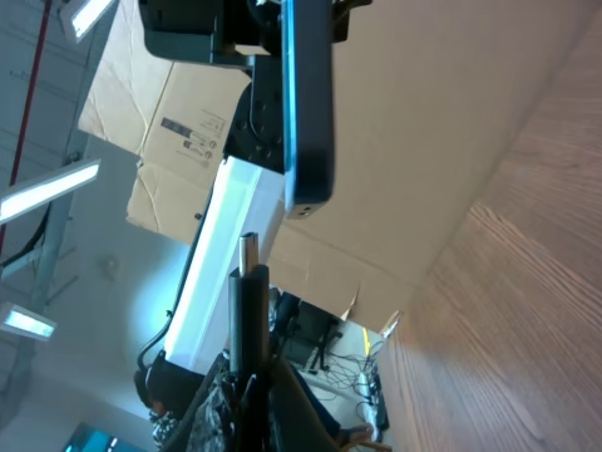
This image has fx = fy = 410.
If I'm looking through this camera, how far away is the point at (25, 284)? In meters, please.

4.4

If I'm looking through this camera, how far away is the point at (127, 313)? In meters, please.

4.6

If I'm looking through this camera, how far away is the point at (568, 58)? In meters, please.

0.8

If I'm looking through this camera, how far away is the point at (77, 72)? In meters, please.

3.6

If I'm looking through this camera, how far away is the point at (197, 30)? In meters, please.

0.3

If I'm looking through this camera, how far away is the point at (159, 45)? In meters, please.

0.3

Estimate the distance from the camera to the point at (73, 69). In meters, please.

3.6

